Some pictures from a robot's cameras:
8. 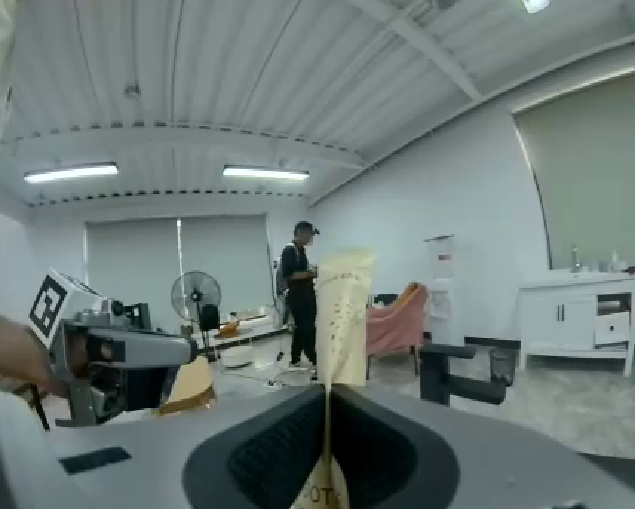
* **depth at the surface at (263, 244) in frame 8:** 4.8 m
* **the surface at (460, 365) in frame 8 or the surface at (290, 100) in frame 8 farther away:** The surface at (290, 100) in frame 8
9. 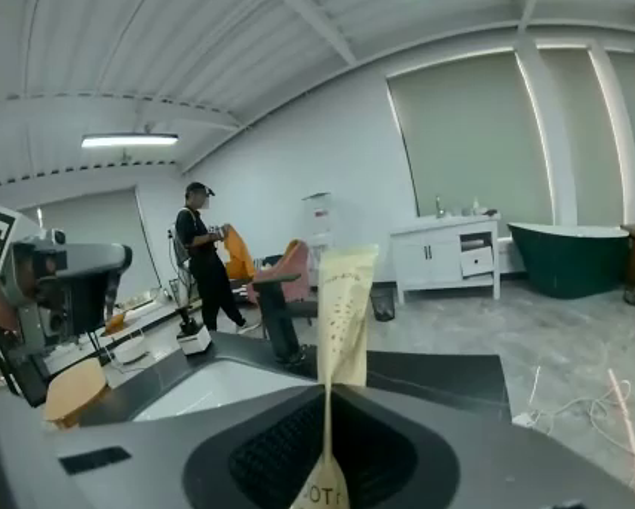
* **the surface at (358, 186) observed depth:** 2.8 m
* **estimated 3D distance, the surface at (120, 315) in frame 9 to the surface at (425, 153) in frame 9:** 4.5 m
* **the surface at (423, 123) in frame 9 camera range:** 2.3 m
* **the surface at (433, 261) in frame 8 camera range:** 2.5 m
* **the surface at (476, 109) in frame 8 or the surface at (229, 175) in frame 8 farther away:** The surface at (229, 175) in frame 8
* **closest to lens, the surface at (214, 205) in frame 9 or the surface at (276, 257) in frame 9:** The surface at (276, 257) in frame 9
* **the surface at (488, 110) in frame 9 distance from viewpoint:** 1.9 m
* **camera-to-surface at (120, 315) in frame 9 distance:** 2.5 m
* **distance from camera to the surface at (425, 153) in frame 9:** 2.4 m
